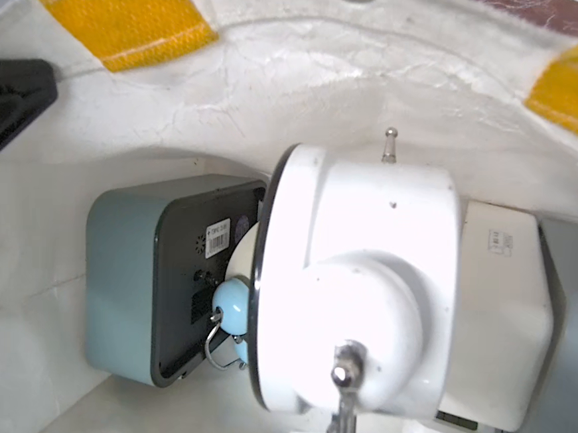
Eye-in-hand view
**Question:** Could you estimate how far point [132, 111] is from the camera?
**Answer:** Estimated at 177 mm.

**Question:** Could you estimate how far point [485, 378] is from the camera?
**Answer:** Estimated at 198 mm.

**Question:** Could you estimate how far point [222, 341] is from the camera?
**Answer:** Estimated at 299 mm.

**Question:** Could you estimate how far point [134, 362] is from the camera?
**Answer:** Estimated at 242 mm.

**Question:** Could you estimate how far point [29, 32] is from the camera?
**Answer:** Estimated at 146 mm.

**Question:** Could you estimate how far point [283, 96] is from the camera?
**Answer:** Estimated at 167 mm.

